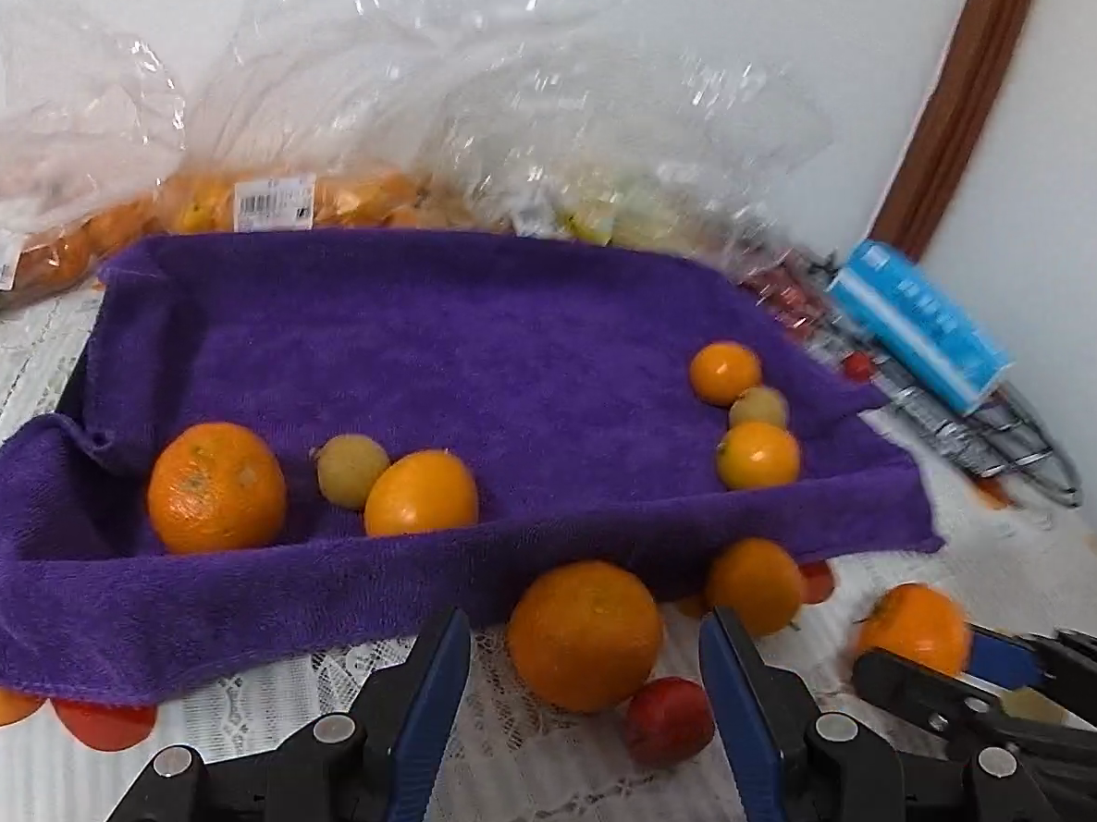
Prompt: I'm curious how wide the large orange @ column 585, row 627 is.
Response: Approximately 4.0cm

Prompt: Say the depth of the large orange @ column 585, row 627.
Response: Approximately 13.6cm

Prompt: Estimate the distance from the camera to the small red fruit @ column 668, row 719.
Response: Approximately 13.3cm

